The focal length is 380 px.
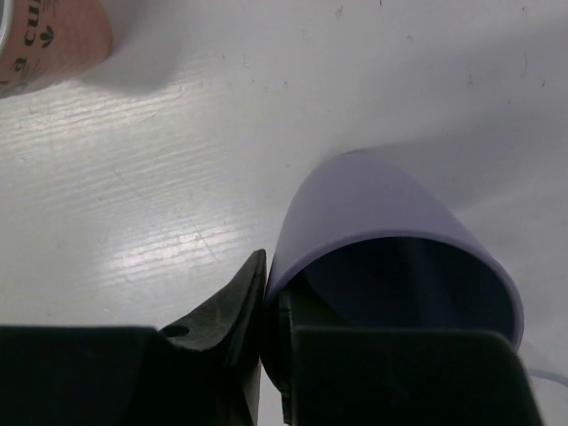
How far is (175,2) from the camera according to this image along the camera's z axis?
0.184 m

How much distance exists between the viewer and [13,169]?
0.208 metres

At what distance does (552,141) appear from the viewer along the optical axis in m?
0.202

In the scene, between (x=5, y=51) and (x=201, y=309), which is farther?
(x=5, y=51)

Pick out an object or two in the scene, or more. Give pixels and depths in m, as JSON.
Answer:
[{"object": "lavender cup", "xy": [397, 225], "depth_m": 0.101}]

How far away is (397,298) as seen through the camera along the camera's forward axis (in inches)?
6.54

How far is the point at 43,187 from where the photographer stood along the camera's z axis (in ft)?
0.693

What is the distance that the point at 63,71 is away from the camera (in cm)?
15.3

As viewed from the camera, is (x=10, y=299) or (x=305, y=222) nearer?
(x=305, y=222)

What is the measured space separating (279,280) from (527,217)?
17.9 cm

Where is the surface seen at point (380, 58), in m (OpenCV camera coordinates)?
(0.048, -0.077, 0.191)

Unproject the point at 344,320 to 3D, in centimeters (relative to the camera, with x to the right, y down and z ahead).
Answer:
(1.3, 2.2, 7.9)

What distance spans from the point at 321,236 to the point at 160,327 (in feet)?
0.553

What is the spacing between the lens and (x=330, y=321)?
0.080 m

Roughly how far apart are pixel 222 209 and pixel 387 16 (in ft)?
0.426

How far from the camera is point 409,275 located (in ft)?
0.561

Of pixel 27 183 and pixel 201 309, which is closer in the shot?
pixel 201 309
